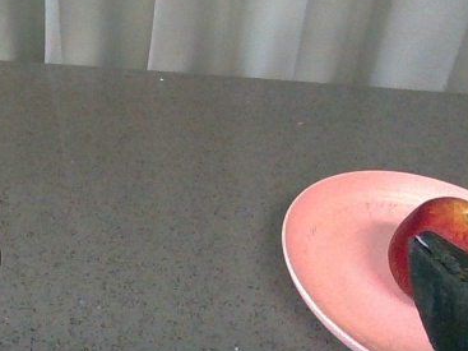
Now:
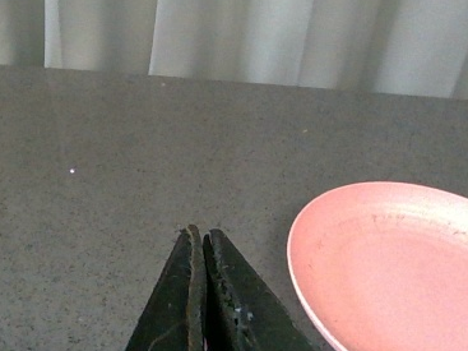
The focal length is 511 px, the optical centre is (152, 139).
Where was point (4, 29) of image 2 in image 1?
[5, 26]
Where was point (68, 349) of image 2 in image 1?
[69, 330]
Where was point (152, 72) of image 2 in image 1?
[150, 67]
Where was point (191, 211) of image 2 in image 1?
[189, 200]
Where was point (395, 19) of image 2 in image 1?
[389, 15]
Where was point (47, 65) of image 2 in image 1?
[48, 61]
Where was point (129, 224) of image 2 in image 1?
[128, 212]
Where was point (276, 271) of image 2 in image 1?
[271, 256]
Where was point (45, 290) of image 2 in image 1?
[46, 275]
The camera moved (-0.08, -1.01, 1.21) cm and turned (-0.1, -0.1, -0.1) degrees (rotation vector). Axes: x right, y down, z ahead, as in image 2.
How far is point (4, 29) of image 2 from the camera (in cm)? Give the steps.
Same point in image 1: (5, 26)
Lens distortion: small
Corrected for the turn = (5, 26) rotated by (0.1, 0.1, 0.1) degrees = (6, 25)
Shift in y = 25 - 29 = -4 px, too small to triangulate
Depth by eye ≈ 73.7 cm
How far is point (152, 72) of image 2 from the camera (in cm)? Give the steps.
Same point in image 1: (150, 67)
Lens distortion: small
Corrected for the turn = (150, 67) rotated by (0.1, 0.1, 0.1) degrees = (151, 66)
Shift in y = 66 - 72 = -6 px, too small to triangulate
Depth by eye ≈ 73.6 cm
